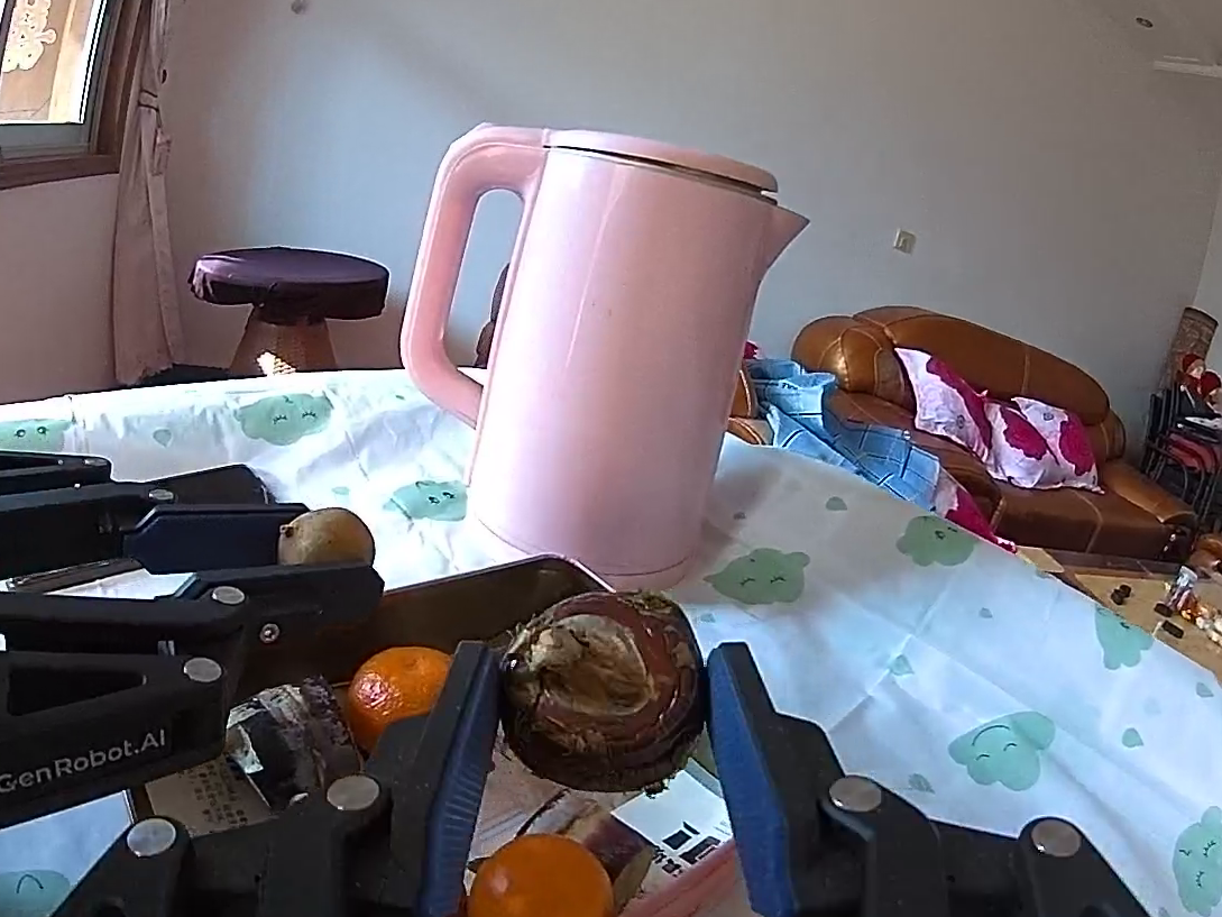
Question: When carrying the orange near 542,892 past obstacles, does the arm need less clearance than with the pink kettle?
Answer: yes

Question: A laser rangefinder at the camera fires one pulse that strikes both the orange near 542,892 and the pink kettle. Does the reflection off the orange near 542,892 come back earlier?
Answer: yes

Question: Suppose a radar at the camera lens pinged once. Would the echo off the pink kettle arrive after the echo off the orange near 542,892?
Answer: yes

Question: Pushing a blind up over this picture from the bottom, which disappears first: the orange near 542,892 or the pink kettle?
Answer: the orange

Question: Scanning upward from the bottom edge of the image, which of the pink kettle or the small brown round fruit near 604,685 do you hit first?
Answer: the small brown round fruit

